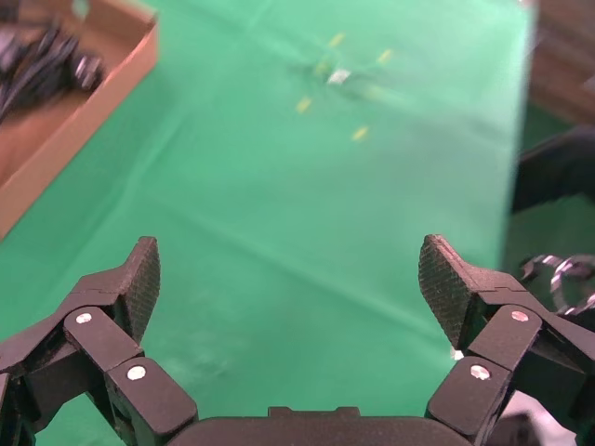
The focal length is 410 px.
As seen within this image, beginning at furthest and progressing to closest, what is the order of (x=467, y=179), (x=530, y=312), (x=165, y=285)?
(x=467, y=179) → (x=165, y=285) → (x=530, y=312)

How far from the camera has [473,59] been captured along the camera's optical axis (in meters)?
0.540

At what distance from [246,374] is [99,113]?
0.850 feet

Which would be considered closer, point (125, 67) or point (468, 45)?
point (125, 67)

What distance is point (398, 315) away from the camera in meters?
0.343

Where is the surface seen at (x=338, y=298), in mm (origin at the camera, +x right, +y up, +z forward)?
(33, -63, 337)

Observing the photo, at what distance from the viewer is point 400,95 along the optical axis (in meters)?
0.473

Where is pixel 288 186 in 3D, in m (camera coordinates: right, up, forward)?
(-0.009, 0.034, 0.377)

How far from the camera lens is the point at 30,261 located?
291 millimetres

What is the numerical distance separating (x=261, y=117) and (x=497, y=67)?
339mm

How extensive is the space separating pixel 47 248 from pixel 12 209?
3.9 centimetres

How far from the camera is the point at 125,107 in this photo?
0.376 metres

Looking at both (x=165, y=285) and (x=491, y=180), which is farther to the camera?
(x=491, y=180)

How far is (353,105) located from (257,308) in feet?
0.828

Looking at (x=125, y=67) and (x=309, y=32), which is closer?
(x=125, y=67)

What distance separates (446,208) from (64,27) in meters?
0.429

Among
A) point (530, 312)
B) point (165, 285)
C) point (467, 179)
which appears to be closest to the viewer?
point (530, 312)

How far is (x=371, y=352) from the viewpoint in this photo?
32.2cm

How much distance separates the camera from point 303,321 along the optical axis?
320 millimetres

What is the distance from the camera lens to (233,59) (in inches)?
17.25

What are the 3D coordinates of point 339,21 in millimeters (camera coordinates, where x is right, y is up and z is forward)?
(51, 251, 511)

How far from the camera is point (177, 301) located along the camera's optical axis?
30.3 centimetres

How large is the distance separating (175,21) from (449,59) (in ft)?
1.111
